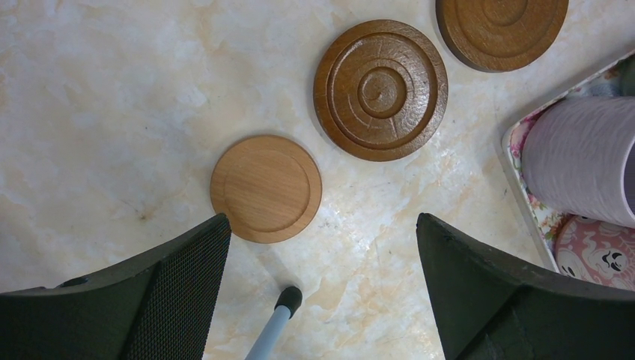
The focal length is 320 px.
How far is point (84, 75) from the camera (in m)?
0.237
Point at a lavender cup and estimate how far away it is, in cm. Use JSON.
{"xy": [578, 151], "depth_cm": 23.7}
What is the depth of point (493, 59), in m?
0.265
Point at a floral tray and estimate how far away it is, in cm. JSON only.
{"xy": [545, 219], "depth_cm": 30.7}
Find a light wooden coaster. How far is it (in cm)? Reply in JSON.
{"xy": [265, 187], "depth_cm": 26.4}
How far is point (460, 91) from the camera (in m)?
0.276
